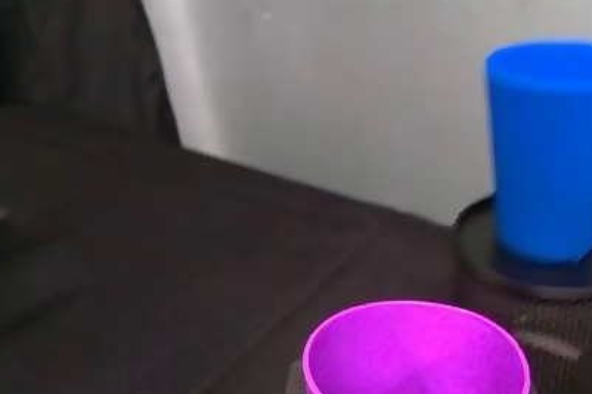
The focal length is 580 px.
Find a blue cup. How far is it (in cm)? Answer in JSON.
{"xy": [564, 95], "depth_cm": 20.3}
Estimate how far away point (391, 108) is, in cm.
79.6
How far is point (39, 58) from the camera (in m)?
0.815
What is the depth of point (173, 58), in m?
0.997
